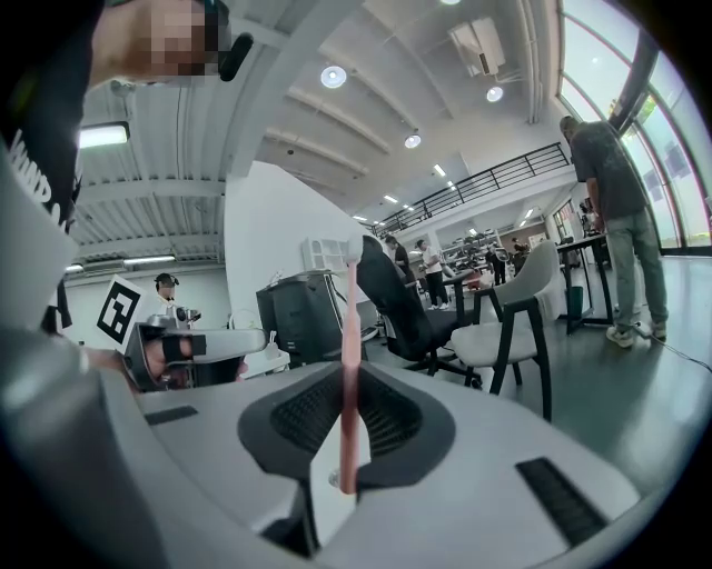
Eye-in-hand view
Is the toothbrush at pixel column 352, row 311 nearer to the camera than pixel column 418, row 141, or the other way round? The toothbrush at pixel column 352, row 311.
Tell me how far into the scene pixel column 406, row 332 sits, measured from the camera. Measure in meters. About 0.933m.
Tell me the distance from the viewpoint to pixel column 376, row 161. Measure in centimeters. About 579.4cm.
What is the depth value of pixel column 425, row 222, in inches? About 206.5in.
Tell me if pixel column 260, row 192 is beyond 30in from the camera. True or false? True.
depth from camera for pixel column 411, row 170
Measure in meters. About 5.452m.
